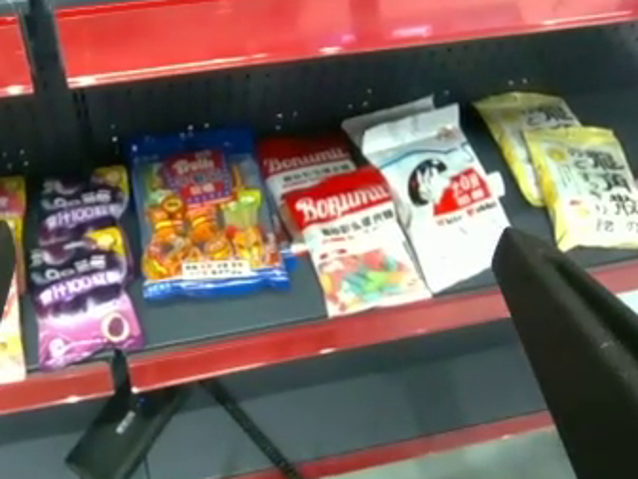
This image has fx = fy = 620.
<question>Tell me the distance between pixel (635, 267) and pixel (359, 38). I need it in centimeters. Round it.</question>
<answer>59</answer>
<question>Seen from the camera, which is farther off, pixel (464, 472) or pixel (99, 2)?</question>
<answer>pixel (464, 472)</answer>
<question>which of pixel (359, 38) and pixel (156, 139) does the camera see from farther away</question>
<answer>pixel (156, 139)</answer>
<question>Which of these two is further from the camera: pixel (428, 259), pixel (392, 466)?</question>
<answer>pixel (392, 466)</answer>
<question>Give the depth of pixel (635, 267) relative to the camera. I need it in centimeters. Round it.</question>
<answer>82</answer>
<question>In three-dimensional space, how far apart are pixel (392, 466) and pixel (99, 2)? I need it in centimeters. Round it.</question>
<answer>99</answer>
